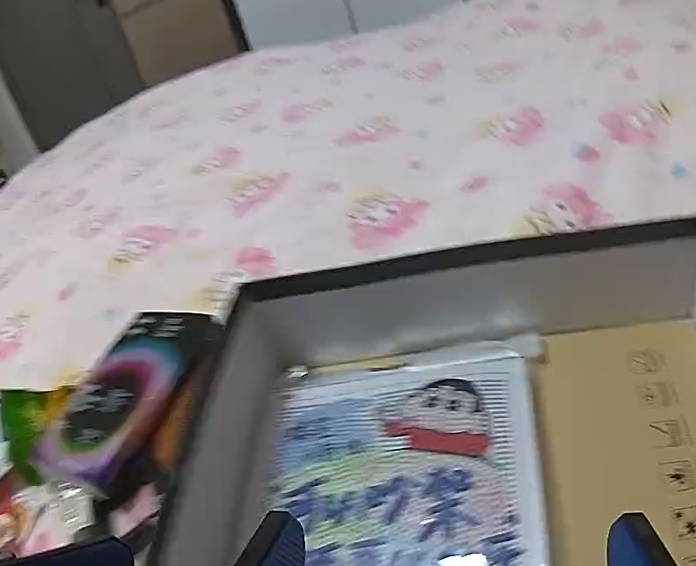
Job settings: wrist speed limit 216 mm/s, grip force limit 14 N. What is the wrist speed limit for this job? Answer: The wrist speed limit is 216 mm/s.
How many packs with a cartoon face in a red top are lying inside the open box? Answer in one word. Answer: One
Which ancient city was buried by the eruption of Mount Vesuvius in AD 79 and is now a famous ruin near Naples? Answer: Pompeii
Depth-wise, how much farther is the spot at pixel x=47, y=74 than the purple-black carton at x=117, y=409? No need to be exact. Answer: 207 cm
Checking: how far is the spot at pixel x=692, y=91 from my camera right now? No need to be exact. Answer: 50 cm
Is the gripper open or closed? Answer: The gripper is open.
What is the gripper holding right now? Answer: The gripper isn't holding anything.
